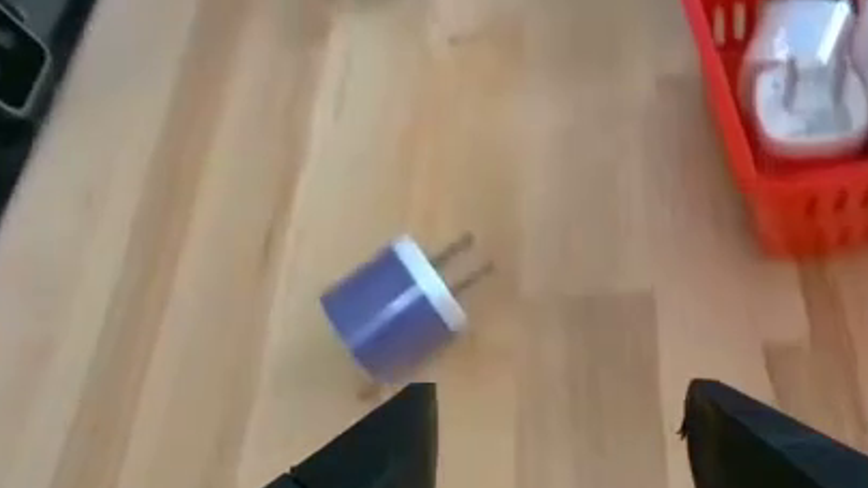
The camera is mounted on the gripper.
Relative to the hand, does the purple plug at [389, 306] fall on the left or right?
left
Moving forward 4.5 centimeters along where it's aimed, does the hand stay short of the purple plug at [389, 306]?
yes
